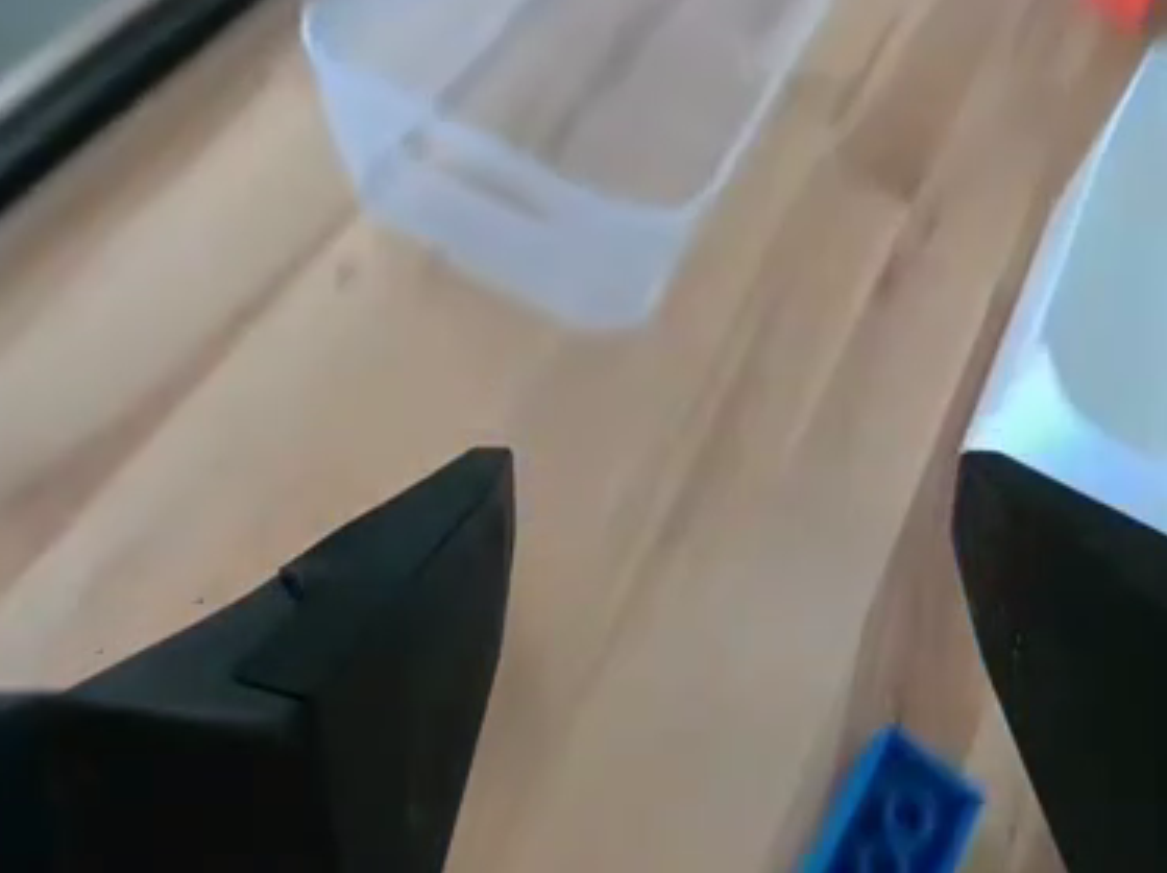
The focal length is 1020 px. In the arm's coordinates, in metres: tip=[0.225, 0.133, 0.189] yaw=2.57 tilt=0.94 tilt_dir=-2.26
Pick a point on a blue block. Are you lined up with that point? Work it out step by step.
Blue block: pixel (908, 802)
Going straight down, the gripper lands at: (580, 796)
Error right in the image ≈ 0.093 m
Error up in the image ≈ 0.000 m
Image right, in the arm's axes = (cos(yaw), sin(yaw)) = (cos(2.57), sin(2.57)) = (-0.841, 0.541)
Image up, in the arm's axes = (-sin(yaw), cos(yaw)) = (-0.541, -0.841)
Move = error right × image right + error up × image up = 0.093 × (-0.841, 0.541) + 0.000 × (-0.541, -0.841) = (-0.078, 0.050) m
New position = tip + move = (0.225, 0.133) + (-0.078, 0.050) = (0.147, 0.183) m
Distance to move = √((-0.078)² + 0.050²) = 0.093 m
Lined up (within 0.02 m)? 0.093 ≥ 0.02, so no
